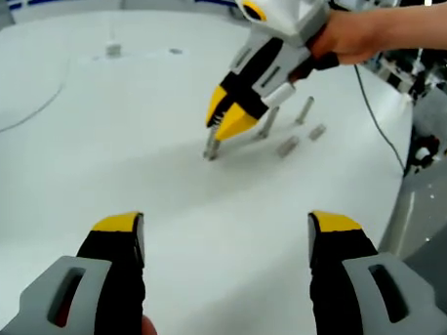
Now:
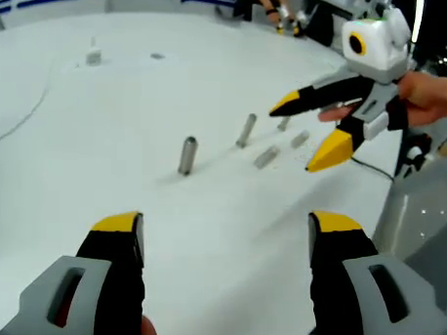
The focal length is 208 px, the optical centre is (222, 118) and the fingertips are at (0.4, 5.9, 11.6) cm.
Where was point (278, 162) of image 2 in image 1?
[296, 154]
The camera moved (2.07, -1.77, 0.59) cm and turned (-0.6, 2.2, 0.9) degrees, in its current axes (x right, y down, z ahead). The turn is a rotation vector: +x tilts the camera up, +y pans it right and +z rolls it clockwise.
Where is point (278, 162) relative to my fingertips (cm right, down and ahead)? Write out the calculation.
Same point in image 1: (296, 154)
Lens distortion: small
With the camera's turn undone = (296, 154) rotated by (0.6, -2.2, -0.9) degrees = (288, 150)
Disparity in y = 150 - 162 = -12 px
Pixels from centre = 150 - 118 = 32 px
Depth = (focal length * move down - pixels from centre * move ahead) / disparity = (208 * (-1.77) - 32 * 0.59) / (-12) = (-368.16 - 18.88) / (-12) = -387.04 / (-12) = 32.3 cm
Right of the camera ~ 8.9 cm
Down from the camera ~ 7.2 cm
Offset = (right, down, depth) - fingertips = (8.9, 7.2, 32.3) - (0.4, 5.9, 11.6) = (8.5, 1.3, 20.7) cm
Would the fingertips close on that exact spot? no
